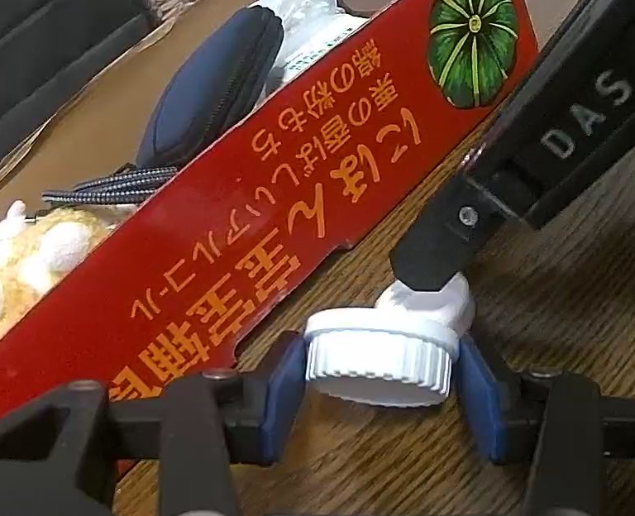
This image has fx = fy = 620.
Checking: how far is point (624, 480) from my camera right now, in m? 0.13
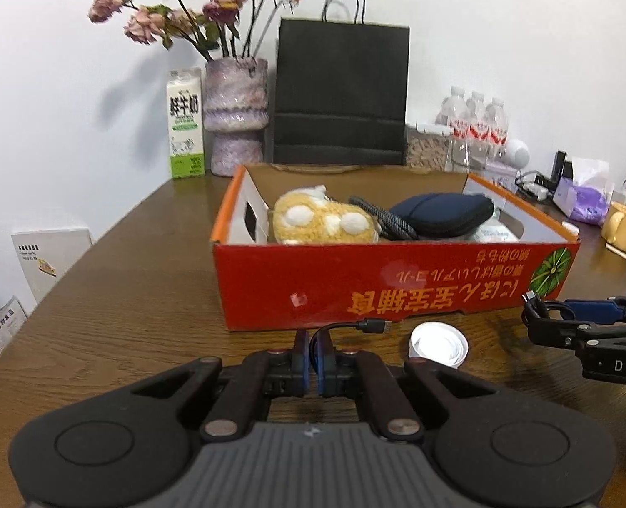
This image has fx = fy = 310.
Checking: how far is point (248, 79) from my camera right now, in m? 0.51
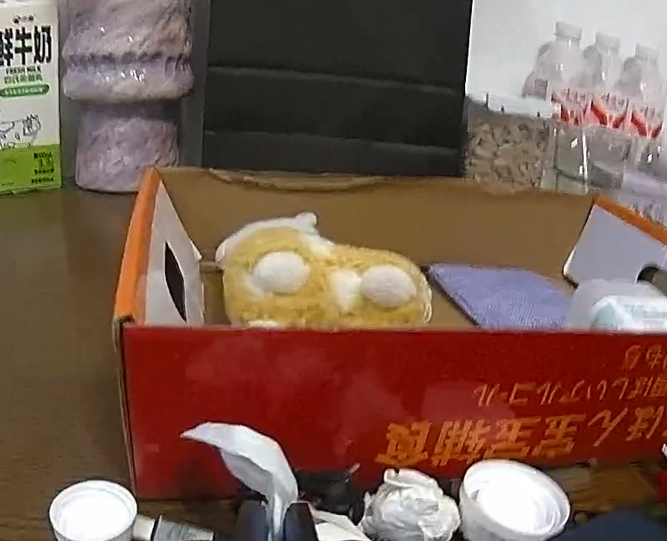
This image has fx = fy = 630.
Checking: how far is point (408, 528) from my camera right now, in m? 0.18
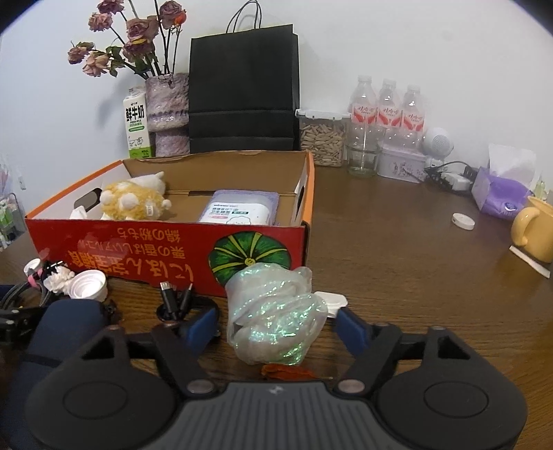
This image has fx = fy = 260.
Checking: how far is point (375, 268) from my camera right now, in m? 0.24
